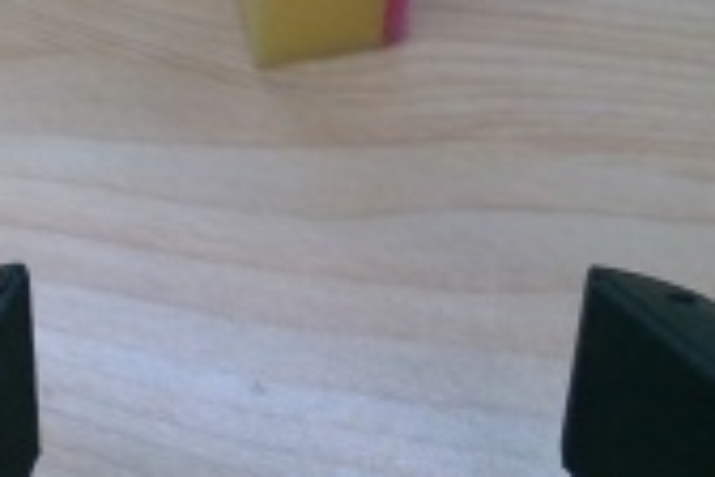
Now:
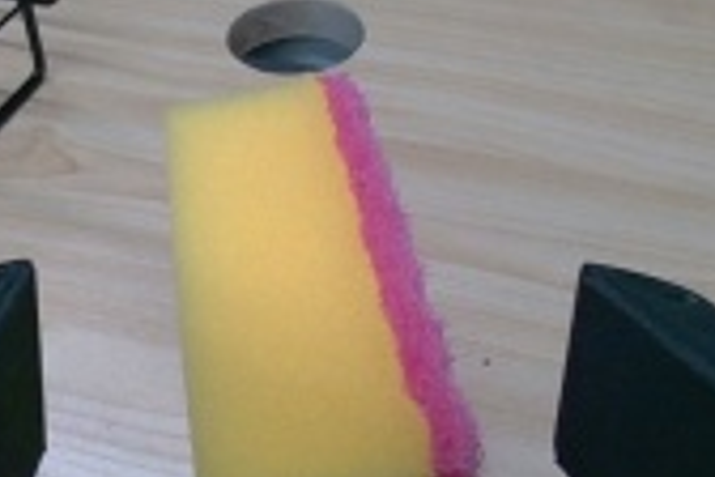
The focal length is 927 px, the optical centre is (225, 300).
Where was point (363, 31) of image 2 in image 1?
out of view
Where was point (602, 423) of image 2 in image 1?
on the gripper
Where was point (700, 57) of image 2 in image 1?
out of view
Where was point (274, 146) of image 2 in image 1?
out of view
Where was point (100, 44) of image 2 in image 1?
out of view
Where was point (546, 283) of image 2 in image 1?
out of view
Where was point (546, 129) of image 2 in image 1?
out of view
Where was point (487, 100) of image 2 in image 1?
out of view
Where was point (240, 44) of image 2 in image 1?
out of view
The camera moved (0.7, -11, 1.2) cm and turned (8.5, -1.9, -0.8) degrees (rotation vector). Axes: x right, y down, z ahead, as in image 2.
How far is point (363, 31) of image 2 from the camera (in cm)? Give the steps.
In image 1: out of view, so can't triangulate
Depth by eye ~ 33.9 cm
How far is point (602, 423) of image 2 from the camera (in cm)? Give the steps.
In image 1: it moves with the camera, so can't triangulate
Depth by eye ~ 9.4 cm
